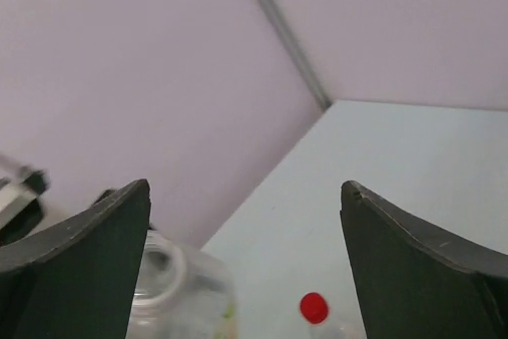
Measured horizontally, which is nearer the right border of the photo: the red cap at (314, 306) or the large bottle at (181, 329)? Answer in JSON.
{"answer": "the red cap"}

If the robot exchanged the positions of the red cap at (314, 306) and the large bottle at (181, 329), would the red cap at (314, 306) appear on the left or right of the large bottle at (181, 329)? Answer in JSON.
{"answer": "left"}

